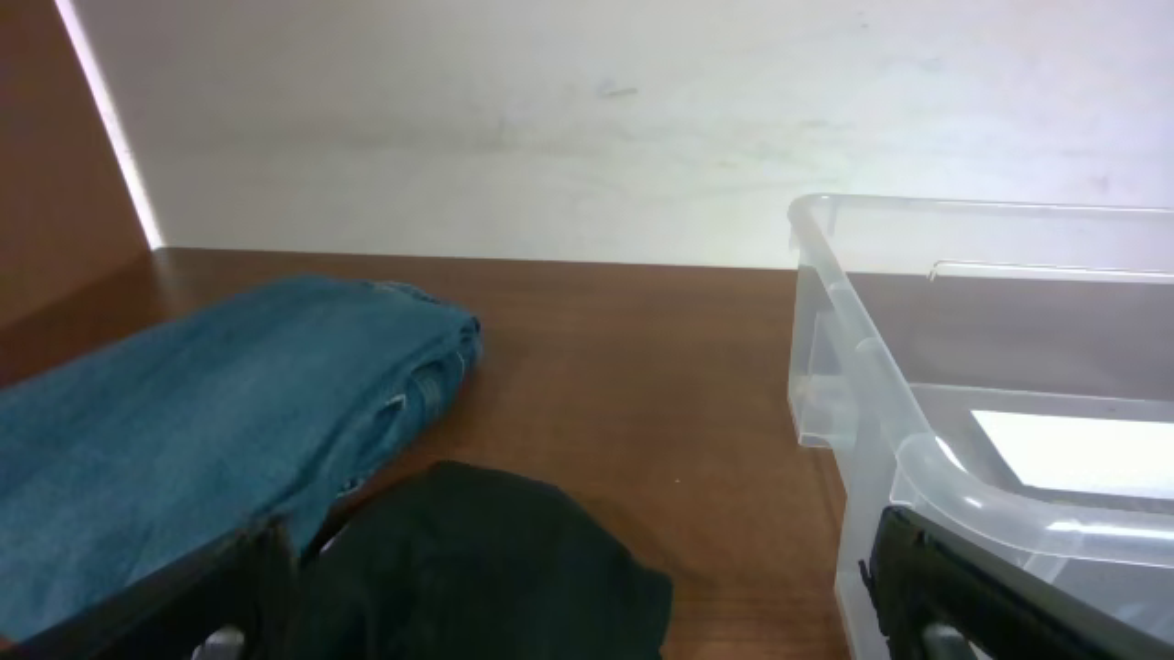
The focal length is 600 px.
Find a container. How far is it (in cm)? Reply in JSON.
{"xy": [980, 387], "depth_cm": 41.7}
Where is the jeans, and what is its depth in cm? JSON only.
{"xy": [210, 428], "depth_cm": 29.9}
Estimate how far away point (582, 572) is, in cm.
24.7
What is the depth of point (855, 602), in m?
0.267
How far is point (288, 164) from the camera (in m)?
0.613
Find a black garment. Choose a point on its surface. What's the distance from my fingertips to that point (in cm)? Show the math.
Where the fingertips would meet: at (584, 542), depth ≈ 9.5 cm
Black garment: at (470, 571), depth ≈ 24.9 cm
Forward = object depth − fingertip depth = 24.9 − 9.5 = 15.4 cm
Right of the fingertips ≈ -4.9 cm
Down from the fingertips ≈ 6.7 cm
Total distance = √(forward² + right² + down²) = √(15.4² + (-4.9)² + 6.7²) = 17.5 cm
